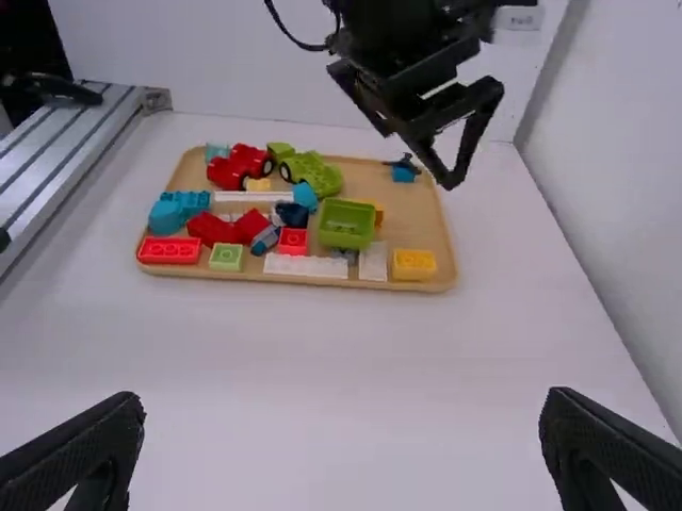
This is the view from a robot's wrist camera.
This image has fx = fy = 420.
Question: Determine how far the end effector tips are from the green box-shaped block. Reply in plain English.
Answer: The green box-shaped block sits 17.1 inches from the gripper's fingertips.

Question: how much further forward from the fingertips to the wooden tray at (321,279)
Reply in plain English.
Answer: The approach depth from the fingertips to the wooden tray is about 13.6 inches.

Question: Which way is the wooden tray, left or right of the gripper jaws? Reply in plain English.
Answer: To grasp the wooden tray, the jaws have to slide left.

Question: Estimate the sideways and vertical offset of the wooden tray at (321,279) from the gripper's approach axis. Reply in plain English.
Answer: Aligning the claw with the wooden tray at (321,279) in the gripper's own frame takes 1.0 inches to the left and 6.0 inches down.

